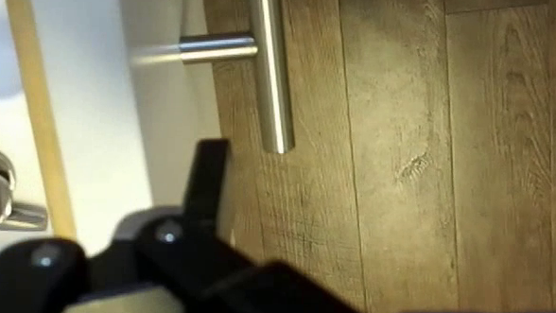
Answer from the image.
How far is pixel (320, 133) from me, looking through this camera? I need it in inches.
Maybe 41 inches.

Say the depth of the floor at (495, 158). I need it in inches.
41 inches, roughly.

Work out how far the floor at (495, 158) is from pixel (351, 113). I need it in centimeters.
Close to 23 centimeters.

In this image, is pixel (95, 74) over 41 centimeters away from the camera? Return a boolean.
false

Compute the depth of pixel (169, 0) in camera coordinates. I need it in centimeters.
22 centimeters from the camera.

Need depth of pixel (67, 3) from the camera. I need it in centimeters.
I'd estimate 16 centimeters.

